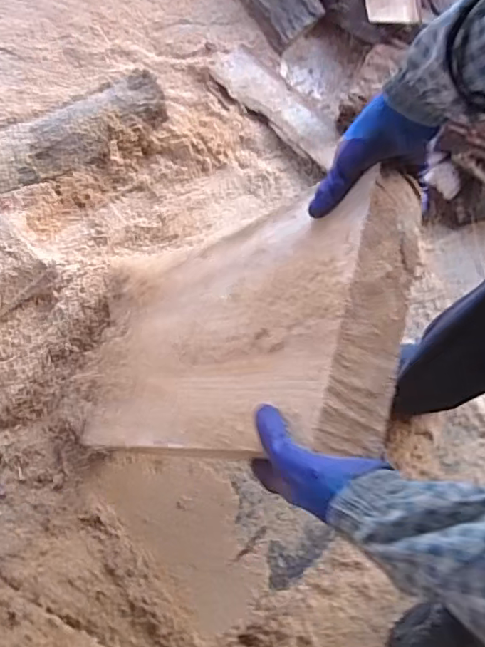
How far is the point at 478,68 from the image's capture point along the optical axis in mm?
459

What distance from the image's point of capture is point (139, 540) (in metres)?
0.84

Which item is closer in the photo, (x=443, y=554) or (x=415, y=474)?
(x=443, y=554)

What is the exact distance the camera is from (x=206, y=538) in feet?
2.87

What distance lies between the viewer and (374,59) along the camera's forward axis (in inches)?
44.44

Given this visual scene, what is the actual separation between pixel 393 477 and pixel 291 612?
1.773 feet

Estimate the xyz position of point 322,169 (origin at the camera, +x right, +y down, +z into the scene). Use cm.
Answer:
(14.8, -30.9, 108.6)

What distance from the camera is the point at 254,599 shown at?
86.4cm

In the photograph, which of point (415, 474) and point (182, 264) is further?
point (415, 474)

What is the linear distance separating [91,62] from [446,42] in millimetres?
928

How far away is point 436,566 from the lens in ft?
1.21

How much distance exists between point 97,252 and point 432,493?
2.502ft

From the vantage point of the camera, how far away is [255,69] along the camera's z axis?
115.9 cm

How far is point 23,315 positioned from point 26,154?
1.137 ft

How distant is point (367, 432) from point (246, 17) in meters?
1.11

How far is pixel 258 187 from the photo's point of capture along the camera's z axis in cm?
108.2

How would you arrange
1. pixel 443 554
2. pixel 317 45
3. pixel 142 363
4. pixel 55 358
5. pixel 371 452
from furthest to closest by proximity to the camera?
pixel 317 45
pixel 55 358
pixel 142 363
pixel 371 452
pixel 443 554

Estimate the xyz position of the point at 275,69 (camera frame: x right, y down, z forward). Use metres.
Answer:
(0.063, -0.567, 1.184)

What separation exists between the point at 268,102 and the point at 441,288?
524 millimetres

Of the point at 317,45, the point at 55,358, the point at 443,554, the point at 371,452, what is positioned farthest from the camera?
the point at 317,45

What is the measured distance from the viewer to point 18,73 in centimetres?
109.4

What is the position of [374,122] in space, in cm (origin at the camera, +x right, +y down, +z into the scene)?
(11.9, -19.1, 51.8)

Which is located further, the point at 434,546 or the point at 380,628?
the point at 380,628
